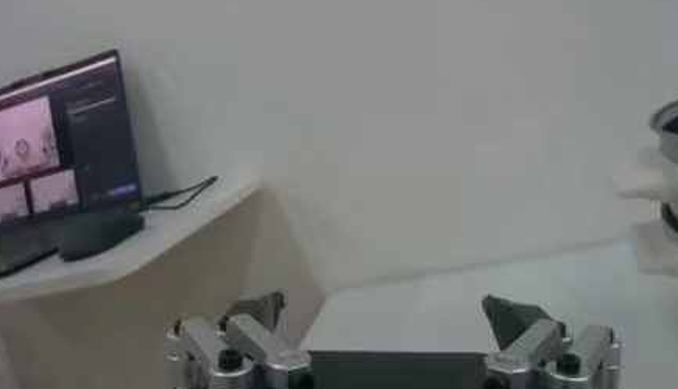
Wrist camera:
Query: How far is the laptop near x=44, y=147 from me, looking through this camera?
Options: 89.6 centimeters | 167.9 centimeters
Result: 89.6 centimeters
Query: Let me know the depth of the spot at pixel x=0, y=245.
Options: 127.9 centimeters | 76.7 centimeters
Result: 76.7 centimeters
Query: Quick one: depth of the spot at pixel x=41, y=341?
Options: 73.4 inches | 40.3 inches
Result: 40.3 inches
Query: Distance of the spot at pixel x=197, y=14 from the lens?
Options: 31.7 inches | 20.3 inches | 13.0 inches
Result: 31.7 inches
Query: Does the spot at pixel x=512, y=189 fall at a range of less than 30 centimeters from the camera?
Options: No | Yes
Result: No
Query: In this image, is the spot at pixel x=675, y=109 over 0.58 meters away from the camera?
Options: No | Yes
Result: No
